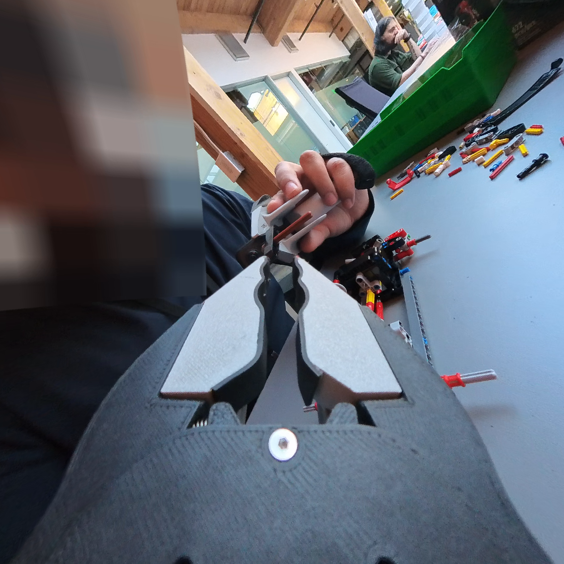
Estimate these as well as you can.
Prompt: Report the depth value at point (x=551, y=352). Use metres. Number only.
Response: 0.121

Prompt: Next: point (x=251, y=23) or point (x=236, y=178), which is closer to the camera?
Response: point (x=236, y=178)

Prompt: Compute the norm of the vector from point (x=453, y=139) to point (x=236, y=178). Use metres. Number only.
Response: 0.839

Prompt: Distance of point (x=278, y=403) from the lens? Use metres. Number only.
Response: 0.259

